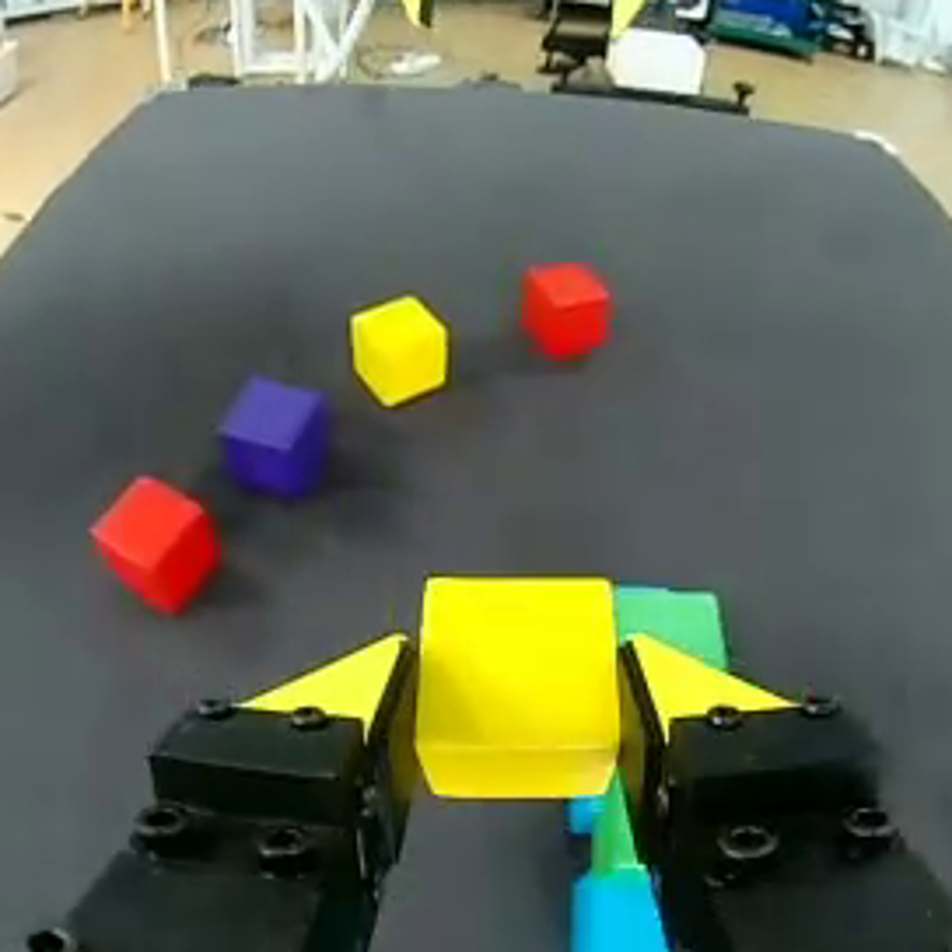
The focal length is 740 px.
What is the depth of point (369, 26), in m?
3.26
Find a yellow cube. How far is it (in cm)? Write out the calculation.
Pixel: (400, 348)
Edge pixels: (385, 303), (416, 396)
Size in the image = √((416 - 385)² + (396 - 303)²) = 98 px
True size ≈ 4.2 cm
Distance = focal length × true size / size in the image = 740 × 4.2 / 98 = 31.7 cm
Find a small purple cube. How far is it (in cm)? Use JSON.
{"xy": [278, 421], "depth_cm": 25.9}
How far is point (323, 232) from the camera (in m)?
0.41
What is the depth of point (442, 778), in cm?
10.3
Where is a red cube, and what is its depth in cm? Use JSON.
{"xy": [159, 540], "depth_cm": 21.4}
